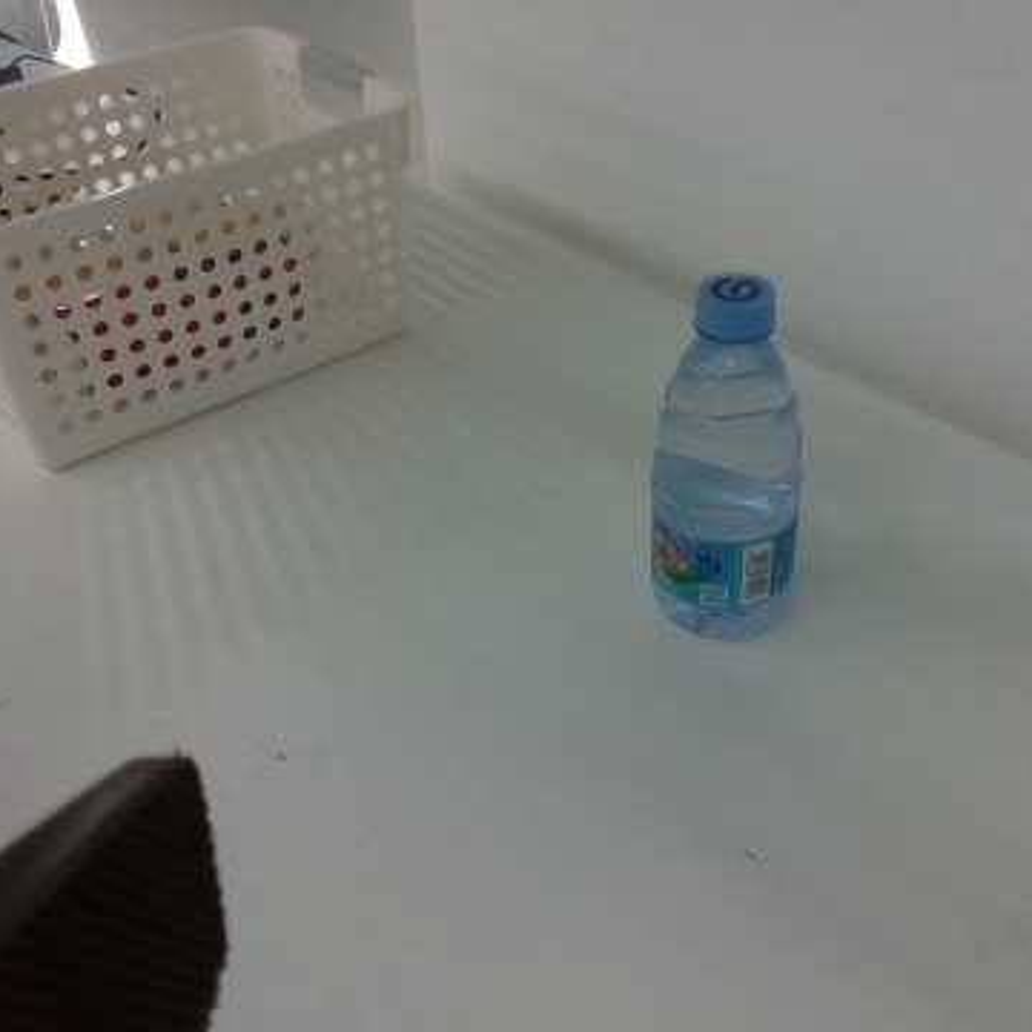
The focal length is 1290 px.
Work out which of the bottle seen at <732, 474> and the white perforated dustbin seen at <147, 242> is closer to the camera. the bottle
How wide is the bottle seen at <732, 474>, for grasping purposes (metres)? 0.061 m
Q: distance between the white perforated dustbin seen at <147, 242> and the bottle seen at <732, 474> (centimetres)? 33.8 cm
